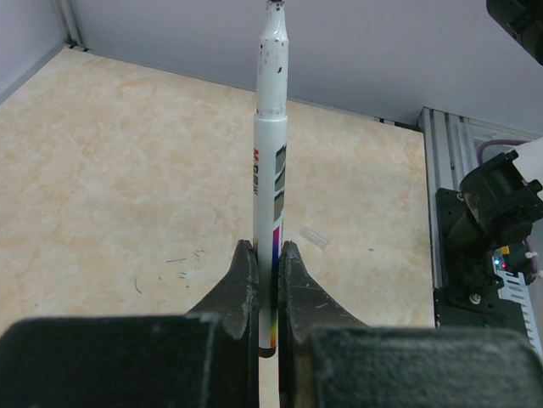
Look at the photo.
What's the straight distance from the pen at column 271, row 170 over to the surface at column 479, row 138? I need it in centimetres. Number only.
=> 70.5
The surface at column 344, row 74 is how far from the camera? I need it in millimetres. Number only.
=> 697
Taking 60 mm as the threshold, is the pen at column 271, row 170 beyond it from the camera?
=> Yes
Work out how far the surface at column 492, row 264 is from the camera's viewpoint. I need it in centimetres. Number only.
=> 49.4
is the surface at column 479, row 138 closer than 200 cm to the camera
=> Yes
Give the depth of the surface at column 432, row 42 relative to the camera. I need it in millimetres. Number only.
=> 620
